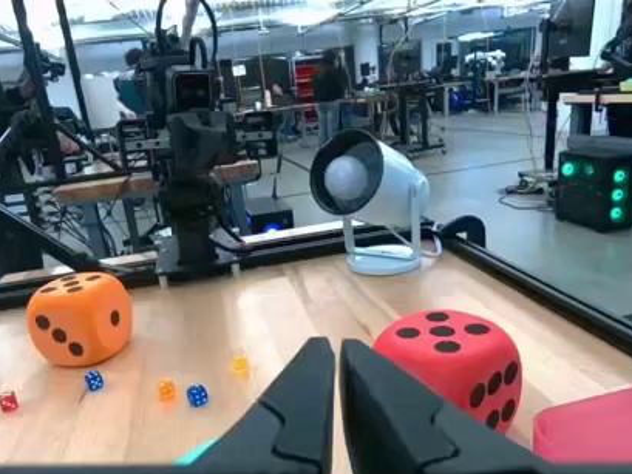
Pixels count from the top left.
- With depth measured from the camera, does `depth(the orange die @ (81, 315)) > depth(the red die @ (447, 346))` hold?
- yes
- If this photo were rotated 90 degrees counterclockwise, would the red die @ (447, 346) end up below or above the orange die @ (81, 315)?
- above
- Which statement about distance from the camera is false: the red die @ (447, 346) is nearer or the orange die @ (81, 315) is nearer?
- the orange die is nearer
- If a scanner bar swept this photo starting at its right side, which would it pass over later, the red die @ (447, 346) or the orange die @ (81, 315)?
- the orange die
